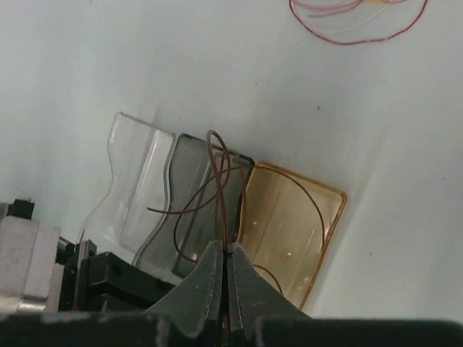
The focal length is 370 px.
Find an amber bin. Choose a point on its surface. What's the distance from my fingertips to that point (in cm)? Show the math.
Where the fingertips would meet: pixel (226, 250), depth ≈ 14.9 cm
Amber bin: pixel (280, 228), depth ≈ 37.2 cm
Forward = object depth - fingertip depth = 37.2 - 14.9 = 22.3 cm
Right of the fingertips ≈ 5.2 cm
Down from the fingertips ≈ 0.4 cm
Total distance = √(forward² + right² + down²) = √(22.3² + 5.2² + 0.4²) = 22.9 cm
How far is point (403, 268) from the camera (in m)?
0.33
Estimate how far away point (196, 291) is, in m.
0.09
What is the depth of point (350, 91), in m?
0.34
